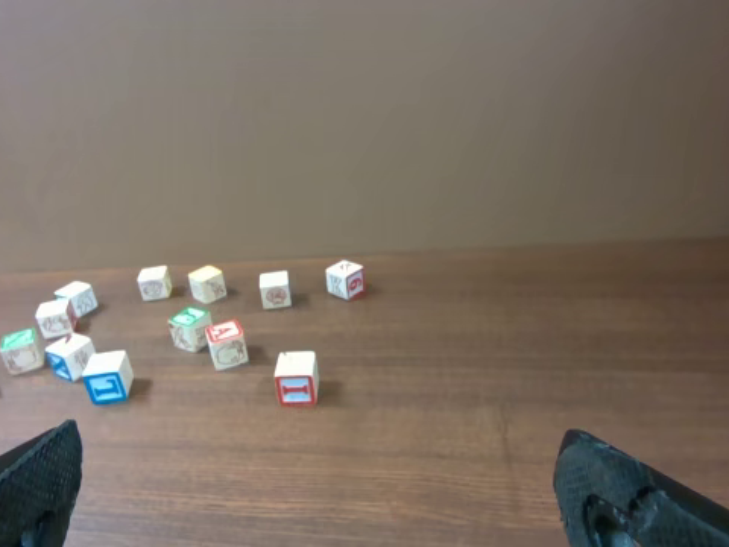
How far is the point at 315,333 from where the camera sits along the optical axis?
0.474 m

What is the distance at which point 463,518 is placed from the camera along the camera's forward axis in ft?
0.946

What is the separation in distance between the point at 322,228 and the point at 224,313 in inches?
6.81

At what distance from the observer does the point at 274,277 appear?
0.518 metres

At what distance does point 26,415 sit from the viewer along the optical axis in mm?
382

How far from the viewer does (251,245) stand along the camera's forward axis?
24.97 inches

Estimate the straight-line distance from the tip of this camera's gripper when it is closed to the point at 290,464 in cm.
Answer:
25.5

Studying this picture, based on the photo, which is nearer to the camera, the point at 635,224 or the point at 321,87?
the point at 321,87

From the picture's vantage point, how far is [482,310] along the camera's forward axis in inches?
19.40

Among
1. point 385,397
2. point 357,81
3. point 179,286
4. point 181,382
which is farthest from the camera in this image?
point 179,286

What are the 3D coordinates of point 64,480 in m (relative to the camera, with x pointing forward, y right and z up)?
(0.084, -0.055, -0.038)

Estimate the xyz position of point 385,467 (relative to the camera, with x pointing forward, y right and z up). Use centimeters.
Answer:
(32.3, 1.3, -12.6)

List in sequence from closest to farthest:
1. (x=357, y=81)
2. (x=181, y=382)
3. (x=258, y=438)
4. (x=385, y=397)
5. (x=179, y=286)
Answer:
(x=258, y=438)
(x=385, y=397)
(x=181, y=382)
(x=357, y=81)
(x=179, y=286)

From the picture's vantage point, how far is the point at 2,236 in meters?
0.636

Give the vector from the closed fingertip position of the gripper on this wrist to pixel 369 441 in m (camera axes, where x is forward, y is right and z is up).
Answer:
(0.250, 0.012, -0.082)

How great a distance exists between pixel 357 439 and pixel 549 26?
1.469 ft

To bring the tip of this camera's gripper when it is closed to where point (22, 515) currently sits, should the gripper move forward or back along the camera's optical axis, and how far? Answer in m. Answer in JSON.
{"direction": "back", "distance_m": 0.022}

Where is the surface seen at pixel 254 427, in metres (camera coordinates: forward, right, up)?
(0.361, -0.083, -0.115)

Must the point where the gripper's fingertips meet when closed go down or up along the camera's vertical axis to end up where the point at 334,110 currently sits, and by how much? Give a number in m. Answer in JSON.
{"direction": "up", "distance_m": 0.219}

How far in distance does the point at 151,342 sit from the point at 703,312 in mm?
517

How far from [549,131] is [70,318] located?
22.01 inches

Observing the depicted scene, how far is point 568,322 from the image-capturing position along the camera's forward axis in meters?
0.465

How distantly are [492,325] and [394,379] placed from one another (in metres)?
0.120

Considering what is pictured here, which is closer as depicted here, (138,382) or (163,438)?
(163,438)

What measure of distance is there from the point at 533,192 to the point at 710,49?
210 mm

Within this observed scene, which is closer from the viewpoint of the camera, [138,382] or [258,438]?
[258,438]

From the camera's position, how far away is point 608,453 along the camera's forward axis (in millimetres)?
85
